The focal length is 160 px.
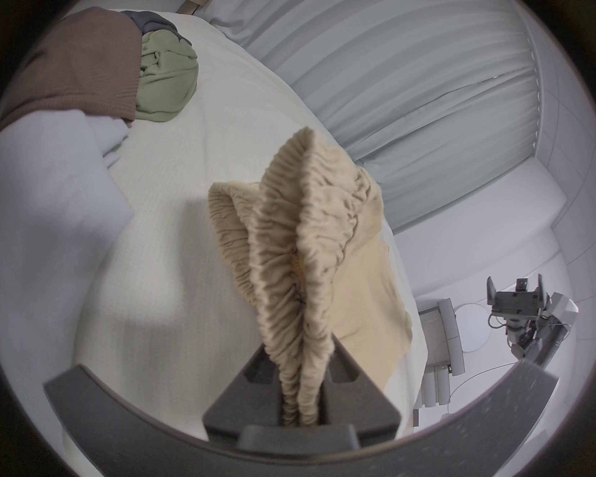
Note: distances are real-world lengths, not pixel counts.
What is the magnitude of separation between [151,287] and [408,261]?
7.609 ft

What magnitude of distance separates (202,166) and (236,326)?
0.121 meters

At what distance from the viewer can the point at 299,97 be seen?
798 millimetres

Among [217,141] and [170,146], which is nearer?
[170,146]

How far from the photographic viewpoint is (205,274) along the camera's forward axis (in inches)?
3.38

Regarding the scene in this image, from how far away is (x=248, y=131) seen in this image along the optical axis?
0.587 ft

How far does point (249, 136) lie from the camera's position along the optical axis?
17.6cm

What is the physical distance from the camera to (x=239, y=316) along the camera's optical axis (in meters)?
0.091

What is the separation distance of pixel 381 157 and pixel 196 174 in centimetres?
143.5

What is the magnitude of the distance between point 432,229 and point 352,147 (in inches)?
58.54

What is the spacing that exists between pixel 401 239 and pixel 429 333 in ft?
4.805

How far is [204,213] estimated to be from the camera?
100mm

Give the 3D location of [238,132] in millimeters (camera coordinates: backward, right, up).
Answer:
(-163, -69, 126)

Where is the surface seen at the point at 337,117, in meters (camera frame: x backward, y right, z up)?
(-0.914, 0.271, 0.825)

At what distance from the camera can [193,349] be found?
0.207ft

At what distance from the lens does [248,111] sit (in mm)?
201

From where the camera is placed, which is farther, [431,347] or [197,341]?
[431,347]

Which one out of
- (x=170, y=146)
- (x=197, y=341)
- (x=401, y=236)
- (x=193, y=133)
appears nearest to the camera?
(x=197, y=341)

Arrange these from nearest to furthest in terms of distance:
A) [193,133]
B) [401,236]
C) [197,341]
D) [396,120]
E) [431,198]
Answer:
[197,341]
[193,133]
[396,120]
[431,198]
[401,236]

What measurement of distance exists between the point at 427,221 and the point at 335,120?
5.526 feet

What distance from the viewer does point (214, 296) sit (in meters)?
0.085

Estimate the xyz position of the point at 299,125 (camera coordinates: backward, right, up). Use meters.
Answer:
(-0.380, 0.005, 0.305)
